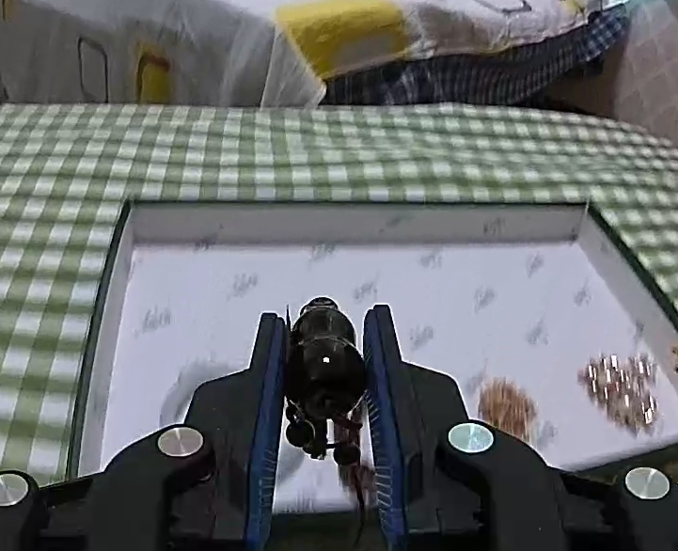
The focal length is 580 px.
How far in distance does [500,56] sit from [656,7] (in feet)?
3.063

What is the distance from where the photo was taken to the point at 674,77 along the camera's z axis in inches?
60.62

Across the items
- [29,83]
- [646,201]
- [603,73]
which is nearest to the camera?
[646,201]

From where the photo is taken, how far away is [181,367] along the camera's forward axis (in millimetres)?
294

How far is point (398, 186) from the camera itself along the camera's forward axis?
452 millimetres

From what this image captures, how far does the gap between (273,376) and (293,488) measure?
6.68 inches

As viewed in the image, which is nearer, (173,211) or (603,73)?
(173,211)

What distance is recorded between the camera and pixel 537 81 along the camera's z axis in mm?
1226

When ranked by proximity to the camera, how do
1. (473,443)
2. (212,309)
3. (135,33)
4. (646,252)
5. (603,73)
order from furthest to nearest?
(603,73)
(135,33)
(646,252)
(212,309)
(473,443)

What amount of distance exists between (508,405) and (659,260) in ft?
0.759

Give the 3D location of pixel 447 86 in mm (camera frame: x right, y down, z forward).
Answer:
(175, -300, 878)

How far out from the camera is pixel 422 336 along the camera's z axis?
33.4 centimetres

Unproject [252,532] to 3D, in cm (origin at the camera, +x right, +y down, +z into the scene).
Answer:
(-1.1, 3.3, 6.8)

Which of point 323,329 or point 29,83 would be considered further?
point 29,83

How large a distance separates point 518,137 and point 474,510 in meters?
0.590

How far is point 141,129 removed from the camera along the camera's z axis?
1.598ft

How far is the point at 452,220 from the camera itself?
1.293 feet

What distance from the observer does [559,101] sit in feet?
5.963

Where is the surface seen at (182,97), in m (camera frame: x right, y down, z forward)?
(-0.207, -0.231, 0.716)

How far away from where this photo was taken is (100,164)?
16.98 inches

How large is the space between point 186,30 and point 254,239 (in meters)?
0.424

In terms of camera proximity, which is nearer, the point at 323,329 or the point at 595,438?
the point at 323,329

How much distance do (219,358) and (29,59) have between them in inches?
39.32
